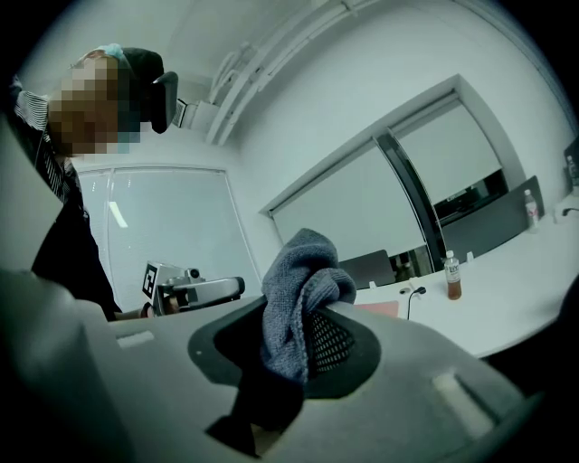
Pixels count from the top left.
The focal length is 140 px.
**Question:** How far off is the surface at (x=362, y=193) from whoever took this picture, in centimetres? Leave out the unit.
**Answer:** 94.5

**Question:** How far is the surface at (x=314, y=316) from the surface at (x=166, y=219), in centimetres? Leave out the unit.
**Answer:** 129.4

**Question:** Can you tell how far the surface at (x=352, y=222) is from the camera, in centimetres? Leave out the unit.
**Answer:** 102.9

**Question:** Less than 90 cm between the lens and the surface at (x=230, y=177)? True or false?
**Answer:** false

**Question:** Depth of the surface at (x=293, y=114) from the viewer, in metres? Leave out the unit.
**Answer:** 1.056

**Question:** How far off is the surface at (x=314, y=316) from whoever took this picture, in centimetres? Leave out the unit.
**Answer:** 7.9

